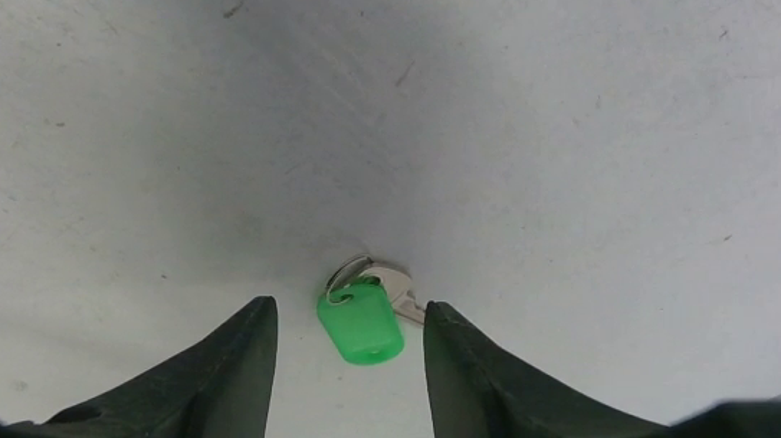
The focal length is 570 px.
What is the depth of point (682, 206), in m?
0.184
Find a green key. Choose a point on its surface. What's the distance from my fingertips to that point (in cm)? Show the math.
Where the fingertips would meet: at (349, 306), depth ≈ 14.9 cm
Green key: at (358, 322), depth ≈ 17.8 cm
Forward = object depth − fingertip depth = 17.8 − 14.9 = 2.9 cm
Right of the fingertips ≈ 0.2 cm
Down from the fingertips ≈ 0.9 cm
Distance = √(forward² + right² + down²) = √(2.9² + 0.2² + 0.9²) = 3.0 cm
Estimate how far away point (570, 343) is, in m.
0.235
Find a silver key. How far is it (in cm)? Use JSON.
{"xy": [394, 279], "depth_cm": 17.2}
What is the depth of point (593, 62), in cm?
13.3
